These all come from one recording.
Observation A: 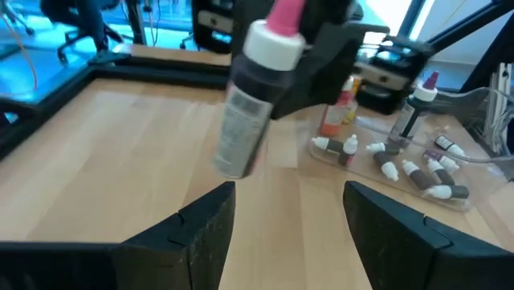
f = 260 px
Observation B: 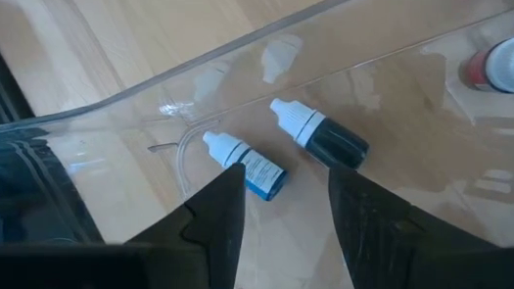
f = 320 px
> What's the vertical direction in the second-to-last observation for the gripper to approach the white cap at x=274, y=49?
Up.
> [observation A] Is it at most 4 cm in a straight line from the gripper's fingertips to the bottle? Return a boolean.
False
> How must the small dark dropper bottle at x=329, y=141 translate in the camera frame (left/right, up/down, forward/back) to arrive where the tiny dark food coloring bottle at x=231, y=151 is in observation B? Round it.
4 cm left, 1 cm down, 2 cm forward.
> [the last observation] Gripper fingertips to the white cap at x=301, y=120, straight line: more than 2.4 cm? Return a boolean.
True
